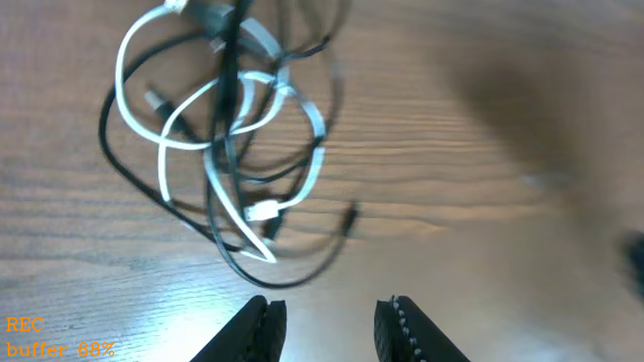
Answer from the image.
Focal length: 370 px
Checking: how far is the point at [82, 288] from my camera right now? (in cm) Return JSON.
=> {"result_cm": 25.4}
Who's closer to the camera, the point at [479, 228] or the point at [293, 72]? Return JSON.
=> {"result": "point at [293, 72]"}
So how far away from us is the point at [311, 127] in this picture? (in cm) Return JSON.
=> {"result_cm": 30.9}
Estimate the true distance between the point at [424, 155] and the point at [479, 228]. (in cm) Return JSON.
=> {"result_cm": 10.5}
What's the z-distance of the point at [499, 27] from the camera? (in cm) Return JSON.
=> {"result_cm": 37.8}
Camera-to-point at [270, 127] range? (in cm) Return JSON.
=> {"result_cm": 29.6}
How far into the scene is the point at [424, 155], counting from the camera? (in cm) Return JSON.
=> {"result_cm": 35.1}
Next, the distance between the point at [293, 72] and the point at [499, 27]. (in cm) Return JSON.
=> {"result_cm": 23.4}
